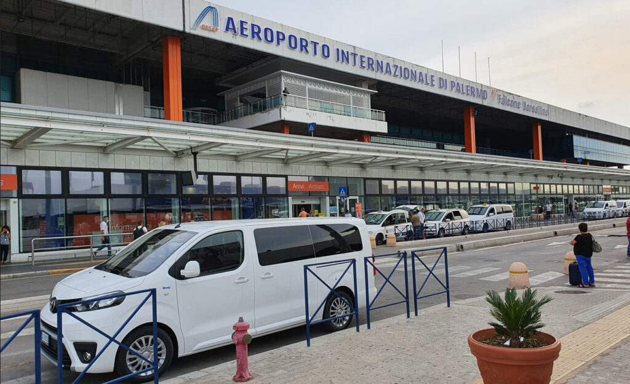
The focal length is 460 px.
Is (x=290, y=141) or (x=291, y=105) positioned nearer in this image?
(x=290, y=141)

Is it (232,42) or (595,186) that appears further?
(595,186)

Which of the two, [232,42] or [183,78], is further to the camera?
[183,78]

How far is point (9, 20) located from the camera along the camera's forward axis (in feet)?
82.0

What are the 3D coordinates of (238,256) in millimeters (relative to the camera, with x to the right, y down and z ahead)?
(-1139, 965, 6785)

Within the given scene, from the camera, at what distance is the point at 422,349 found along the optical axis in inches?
245

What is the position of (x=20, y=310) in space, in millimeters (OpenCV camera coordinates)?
(-6730, 2707, 10430)

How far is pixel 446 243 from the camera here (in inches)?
939

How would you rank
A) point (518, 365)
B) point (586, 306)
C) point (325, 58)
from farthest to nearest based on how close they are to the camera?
1. point (325, 58)
2. point (586, 306)
3. point (518, 365)

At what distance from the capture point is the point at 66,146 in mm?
19859

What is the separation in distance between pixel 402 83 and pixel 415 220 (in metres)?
17.6

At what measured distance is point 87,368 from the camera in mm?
4918

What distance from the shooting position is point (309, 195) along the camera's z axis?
29750mm

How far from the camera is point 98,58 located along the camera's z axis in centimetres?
3045

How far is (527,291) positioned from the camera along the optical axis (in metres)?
4.18

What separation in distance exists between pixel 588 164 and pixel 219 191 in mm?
67567

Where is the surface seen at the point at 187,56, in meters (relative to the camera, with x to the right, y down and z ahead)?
(-8.75, -9.25, 31.27)

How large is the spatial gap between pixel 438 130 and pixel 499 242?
4096 cm

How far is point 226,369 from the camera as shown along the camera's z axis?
5.66 metres

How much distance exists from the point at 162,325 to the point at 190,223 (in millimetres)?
2035

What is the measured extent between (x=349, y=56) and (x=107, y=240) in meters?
22.5

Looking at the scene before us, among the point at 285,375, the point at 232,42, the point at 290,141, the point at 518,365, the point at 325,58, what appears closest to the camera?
the point at 518,365

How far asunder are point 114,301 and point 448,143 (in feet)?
205
